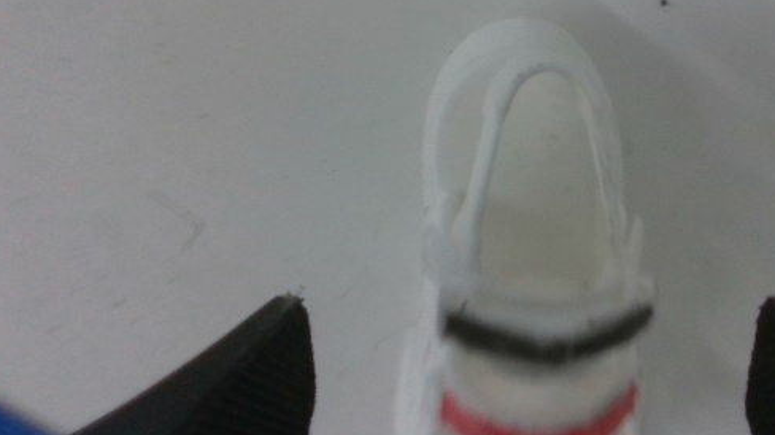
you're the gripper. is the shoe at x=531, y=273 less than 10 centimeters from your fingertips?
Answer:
yes
